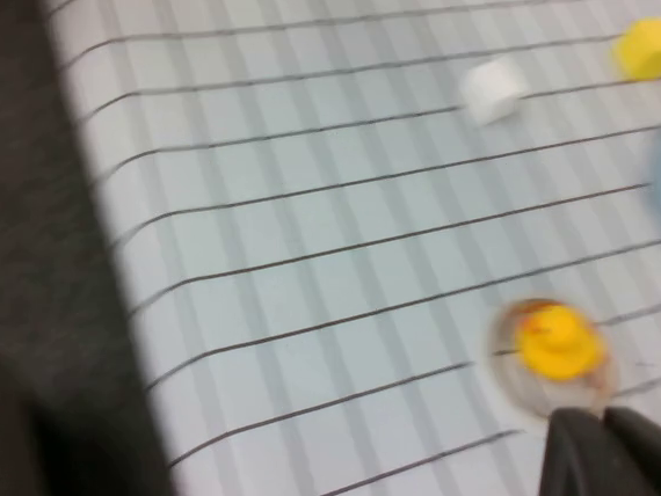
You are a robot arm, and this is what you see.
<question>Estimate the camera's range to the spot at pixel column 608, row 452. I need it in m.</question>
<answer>0.096 m or so.</answer>
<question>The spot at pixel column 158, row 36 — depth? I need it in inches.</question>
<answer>17.9 in.</answer>
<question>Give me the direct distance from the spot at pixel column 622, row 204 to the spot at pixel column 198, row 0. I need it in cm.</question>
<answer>My estimate is 31.4 cm.</answer>
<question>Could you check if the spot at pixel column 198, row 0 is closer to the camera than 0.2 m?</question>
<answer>nope</answer>
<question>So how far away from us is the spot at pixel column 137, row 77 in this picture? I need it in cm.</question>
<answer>Estimated at 43.6 cm.</answer>
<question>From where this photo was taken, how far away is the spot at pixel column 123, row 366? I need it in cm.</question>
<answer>The spot at pixel column 123, row 366 sits about 101.5 cm away.</answer>
